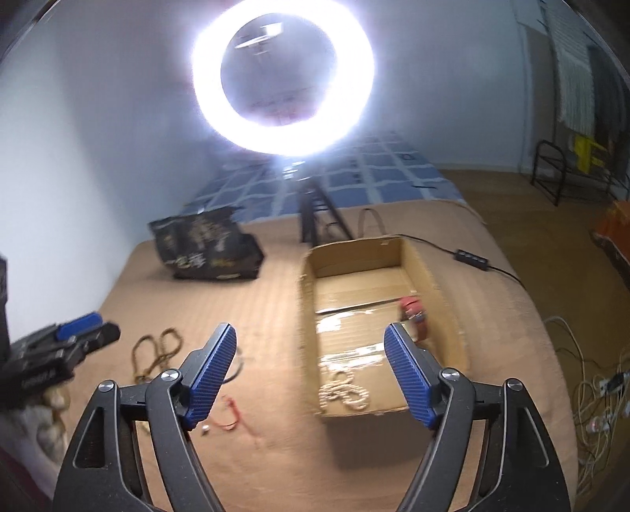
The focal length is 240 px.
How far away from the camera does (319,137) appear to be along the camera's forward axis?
30.9cm

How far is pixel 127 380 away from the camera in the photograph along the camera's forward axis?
0.307 metres

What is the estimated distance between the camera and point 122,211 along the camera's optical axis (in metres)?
0.589

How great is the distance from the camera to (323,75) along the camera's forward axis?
111.4 cm

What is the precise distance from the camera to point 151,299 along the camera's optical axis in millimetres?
465

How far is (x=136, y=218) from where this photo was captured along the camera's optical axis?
0.655 metres

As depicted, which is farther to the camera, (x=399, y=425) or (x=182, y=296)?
(x=182, y=296)

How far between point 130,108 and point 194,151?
0.433 meters

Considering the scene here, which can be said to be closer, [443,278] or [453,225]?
[443,278]

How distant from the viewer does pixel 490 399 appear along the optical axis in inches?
2.23

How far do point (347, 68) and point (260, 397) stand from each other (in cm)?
43.2

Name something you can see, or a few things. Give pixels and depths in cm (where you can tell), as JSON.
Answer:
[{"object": "red watch", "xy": [413, 315], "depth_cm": 26.0}, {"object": "switch", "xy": [470, 258], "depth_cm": 36.7}, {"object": "cardboard box", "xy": [306, 315], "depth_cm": 31.1}, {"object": "pearl necklace", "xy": [345, 391]}]

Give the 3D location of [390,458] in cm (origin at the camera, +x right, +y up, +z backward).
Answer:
(8.8, -21.3, -18.8)

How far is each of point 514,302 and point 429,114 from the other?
4.872 ft

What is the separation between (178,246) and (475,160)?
1.913 m

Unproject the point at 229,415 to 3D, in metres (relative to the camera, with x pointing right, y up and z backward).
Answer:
(-0.105, -0.201, -0.257)

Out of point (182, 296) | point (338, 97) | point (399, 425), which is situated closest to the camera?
point (399, 425)

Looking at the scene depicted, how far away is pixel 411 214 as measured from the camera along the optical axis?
524 millimetres
